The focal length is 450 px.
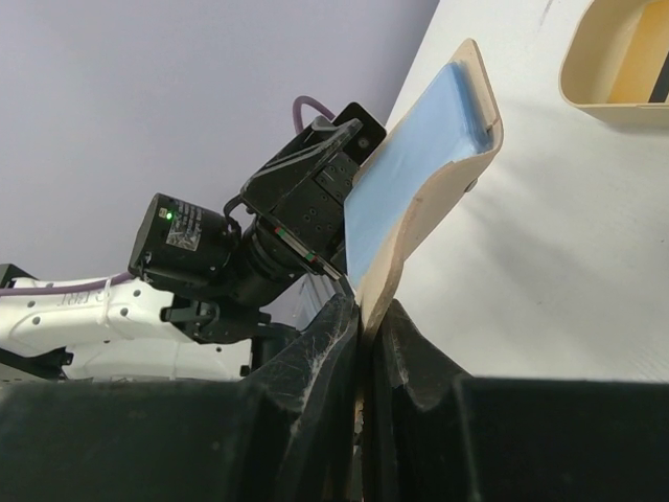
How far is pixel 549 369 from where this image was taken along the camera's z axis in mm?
331

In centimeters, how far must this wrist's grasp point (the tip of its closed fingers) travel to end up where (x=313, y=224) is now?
13.2

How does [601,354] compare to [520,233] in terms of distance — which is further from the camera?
[520,233]

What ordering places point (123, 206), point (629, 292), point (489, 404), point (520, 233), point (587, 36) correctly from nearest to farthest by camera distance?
point (489, 404) < point (629, 292) < point (587, 36) < point (520, 233) < point (123, 206)

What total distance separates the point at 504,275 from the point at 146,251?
0.960 ft

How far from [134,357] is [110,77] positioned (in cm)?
41.4

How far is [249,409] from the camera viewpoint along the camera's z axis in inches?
1.54

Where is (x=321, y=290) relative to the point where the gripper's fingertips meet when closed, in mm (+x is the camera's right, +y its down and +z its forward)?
(-32, 52, 659)

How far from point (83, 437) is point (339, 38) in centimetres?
76.4

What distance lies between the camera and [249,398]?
0.128 ft

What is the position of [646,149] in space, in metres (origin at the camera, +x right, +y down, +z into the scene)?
(0.221, -0.072, 0.298)

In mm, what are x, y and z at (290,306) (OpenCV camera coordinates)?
(-87, 113, 924)

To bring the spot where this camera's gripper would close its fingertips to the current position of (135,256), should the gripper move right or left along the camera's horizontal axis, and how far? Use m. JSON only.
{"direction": "left", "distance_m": 0.146}

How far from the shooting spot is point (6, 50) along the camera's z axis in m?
0.637

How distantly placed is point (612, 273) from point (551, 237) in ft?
0.214

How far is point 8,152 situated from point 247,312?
54.0 centimetres

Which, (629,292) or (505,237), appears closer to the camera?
(629,292)

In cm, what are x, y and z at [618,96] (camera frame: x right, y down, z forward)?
(21.3, -11.6, 31.7)

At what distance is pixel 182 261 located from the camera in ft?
1.053

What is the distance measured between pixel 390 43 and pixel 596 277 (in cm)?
56.0

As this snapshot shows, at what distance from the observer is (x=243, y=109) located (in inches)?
28.78

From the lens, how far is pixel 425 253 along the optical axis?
1.727 ft

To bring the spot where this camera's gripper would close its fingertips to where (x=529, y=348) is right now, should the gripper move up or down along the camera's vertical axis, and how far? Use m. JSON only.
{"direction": "down", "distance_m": 0.062}

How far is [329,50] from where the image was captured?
718mm

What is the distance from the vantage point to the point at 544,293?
35.2cm

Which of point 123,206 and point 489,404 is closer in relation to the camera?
point 489,404

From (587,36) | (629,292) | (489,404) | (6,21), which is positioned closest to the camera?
(489,404)
